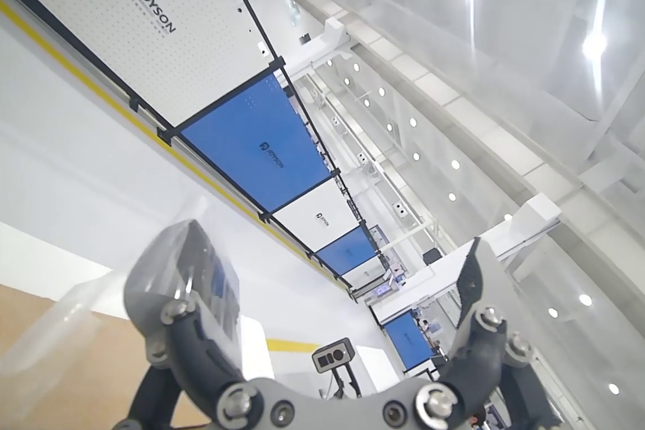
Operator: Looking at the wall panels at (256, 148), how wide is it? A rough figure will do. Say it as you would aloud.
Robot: Ninety-four centimetres.
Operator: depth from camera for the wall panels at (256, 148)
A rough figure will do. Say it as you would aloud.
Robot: Two hundred fifty-seven centimetres.
